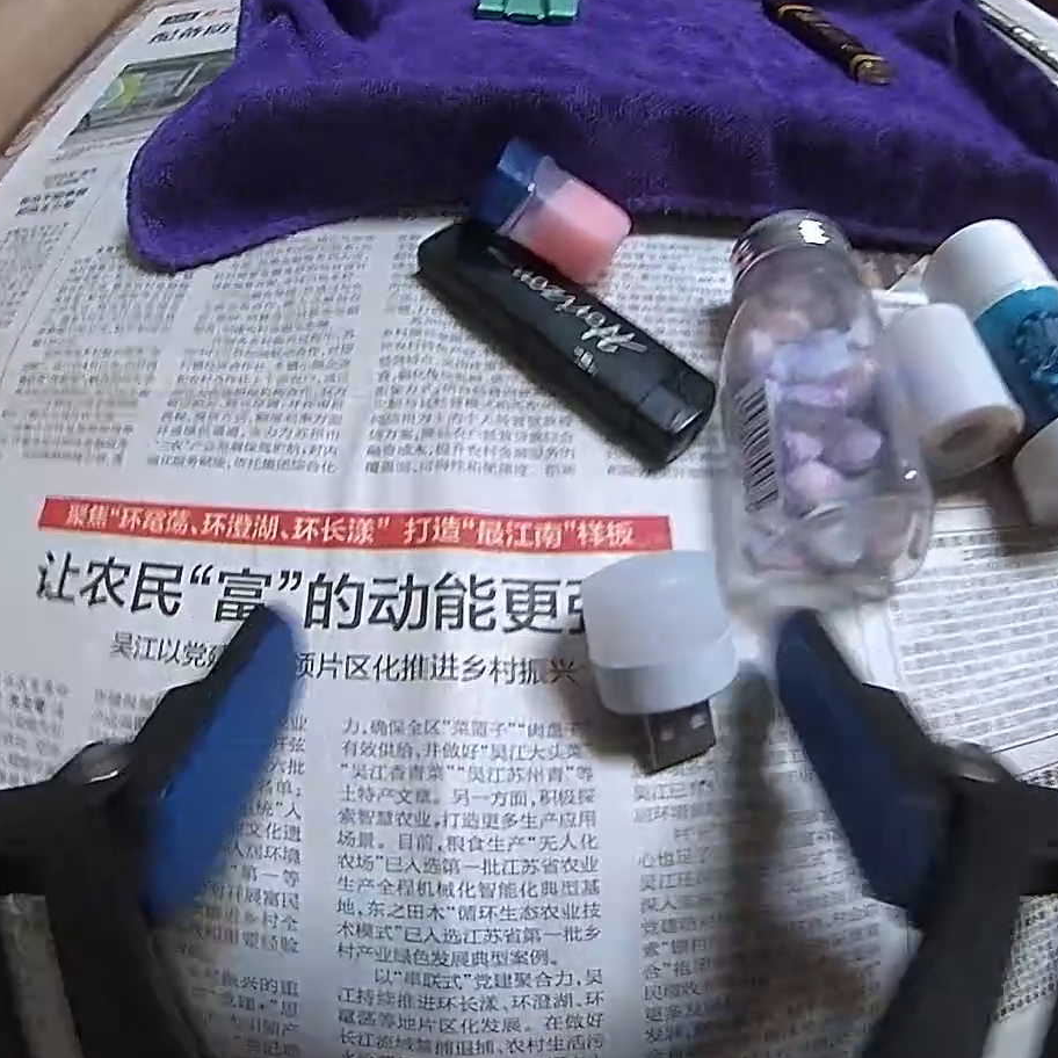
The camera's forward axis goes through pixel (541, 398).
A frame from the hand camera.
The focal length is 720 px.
[request] I need the 3D location of the white USB lamp in the camera's coordinate frame (x forward, y left, z up). What is it in cm?
[reply] [10.4, -1.9, -3.3]
[request] where is the pink-and-blue tube relative to the camera? answer as x, y, z in cm, using x forward, y left, z up.
[reply] [15.6, -0.4, 5.0]
